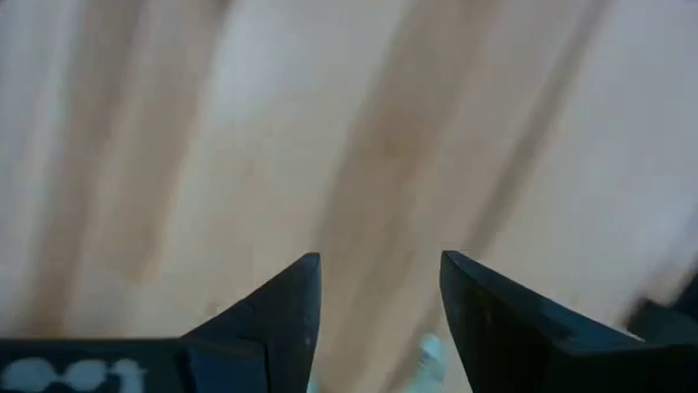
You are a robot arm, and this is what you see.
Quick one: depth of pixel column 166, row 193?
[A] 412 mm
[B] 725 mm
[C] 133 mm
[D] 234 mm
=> D
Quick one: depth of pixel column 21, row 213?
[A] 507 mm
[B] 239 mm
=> B
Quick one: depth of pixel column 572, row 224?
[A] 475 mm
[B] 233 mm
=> B
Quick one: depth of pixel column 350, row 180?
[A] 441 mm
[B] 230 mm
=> B
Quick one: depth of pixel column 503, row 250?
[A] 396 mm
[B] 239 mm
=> B
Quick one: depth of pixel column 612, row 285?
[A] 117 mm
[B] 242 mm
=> B
